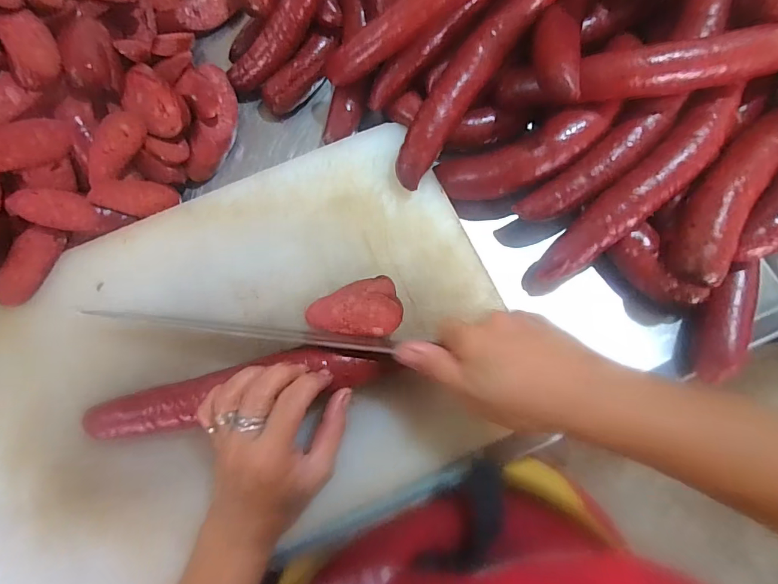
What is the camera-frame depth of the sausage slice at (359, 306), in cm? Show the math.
Edges: (305, 321), (401, 303)
Physical span across the view ≈ 8.0 cm
Span in the image = √((401 − 305)² + (321 − 303)²) = 98 px
Focal length ≈ 450 px
Distance from the camera = focal length × physical span / span in the image = 450 × 8.0 / 98 = 36.7 cm
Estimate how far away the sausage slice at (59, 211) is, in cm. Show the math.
Edges: (5, 201), (101, 217)
Physical span across the view ≈ 8.7 cm
Span in the image = √((101 − 5)² + (217 − 201)²) = 97 px
Distance from the camera = focal length × physical span / span in the image = 450 × 8.7 / 97 = 40.4 cm
